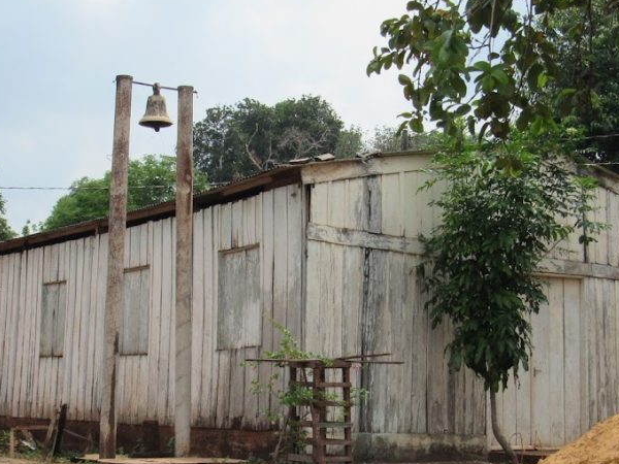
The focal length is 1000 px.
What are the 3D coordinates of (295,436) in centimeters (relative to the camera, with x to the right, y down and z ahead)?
(-14, 210, 1018)

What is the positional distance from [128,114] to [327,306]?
382cm

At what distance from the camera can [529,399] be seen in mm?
14192

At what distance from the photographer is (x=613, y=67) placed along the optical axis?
22.1 meters

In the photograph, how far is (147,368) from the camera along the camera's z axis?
14.6m

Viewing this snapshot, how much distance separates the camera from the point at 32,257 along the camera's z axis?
58.2 ft

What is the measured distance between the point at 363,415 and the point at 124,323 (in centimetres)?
460

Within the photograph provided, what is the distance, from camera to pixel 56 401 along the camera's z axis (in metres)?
16.5

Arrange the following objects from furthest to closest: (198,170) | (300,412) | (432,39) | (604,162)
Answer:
(198,170) > (604,162) > (300,412) > (432,39)

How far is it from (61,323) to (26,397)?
70.0 inches

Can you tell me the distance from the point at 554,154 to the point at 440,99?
9138 mm

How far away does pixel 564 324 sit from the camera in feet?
48.2

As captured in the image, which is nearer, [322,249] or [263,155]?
[322,249]

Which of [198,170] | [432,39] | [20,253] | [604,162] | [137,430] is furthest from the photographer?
[198,170]

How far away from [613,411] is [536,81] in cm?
1101

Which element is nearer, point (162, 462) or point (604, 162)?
point (162, 462)

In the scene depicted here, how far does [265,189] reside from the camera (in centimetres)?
1295

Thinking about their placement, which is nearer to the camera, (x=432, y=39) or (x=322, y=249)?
(x=432, y=39)

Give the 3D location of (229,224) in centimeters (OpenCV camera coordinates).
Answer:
(-109, -10, 1352)

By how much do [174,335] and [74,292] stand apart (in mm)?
3441

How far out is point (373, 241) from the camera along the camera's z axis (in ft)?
42.0

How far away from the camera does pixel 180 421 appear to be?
12.7 m

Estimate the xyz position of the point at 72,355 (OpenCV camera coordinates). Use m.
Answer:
(-3.91, 2.03, 16.22)
